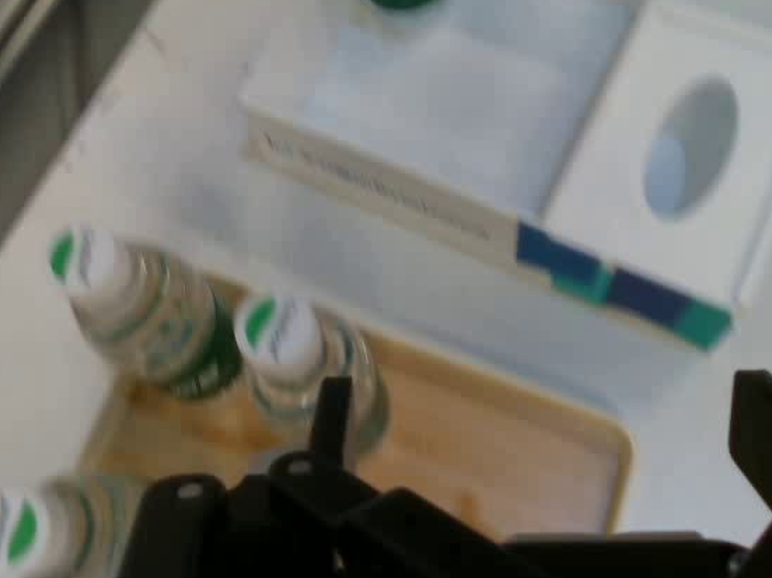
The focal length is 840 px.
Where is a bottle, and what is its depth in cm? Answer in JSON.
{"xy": [153, 315], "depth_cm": 37.9}
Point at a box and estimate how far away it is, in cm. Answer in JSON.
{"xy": [596, 118], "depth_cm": 45.8}
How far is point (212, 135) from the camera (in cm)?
58.1
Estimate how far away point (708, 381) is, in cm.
48.3
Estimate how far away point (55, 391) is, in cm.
52.8
